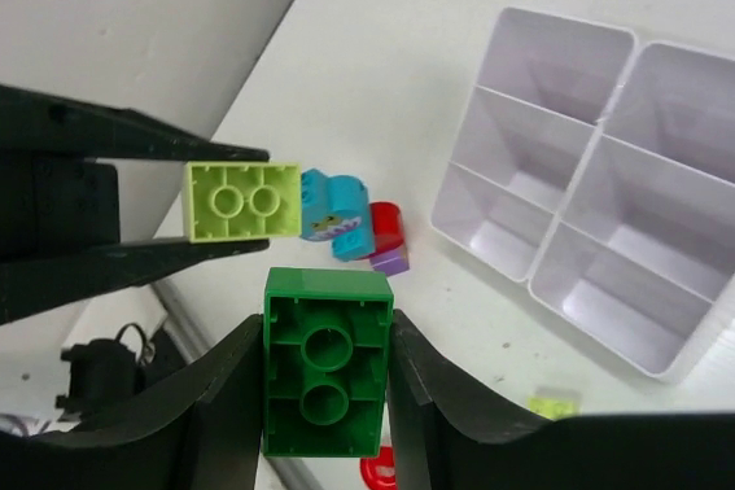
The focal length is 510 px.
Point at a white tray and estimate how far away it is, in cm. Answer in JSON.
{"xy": [600, 182], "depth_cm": 31.7}
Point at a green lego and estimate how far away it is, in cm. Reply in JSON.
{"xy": [327, 316], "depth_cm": 13.1}
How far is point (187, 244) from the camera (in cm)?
21.0
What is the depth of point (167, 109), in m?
0.78
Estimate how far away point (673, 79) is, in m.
0.28
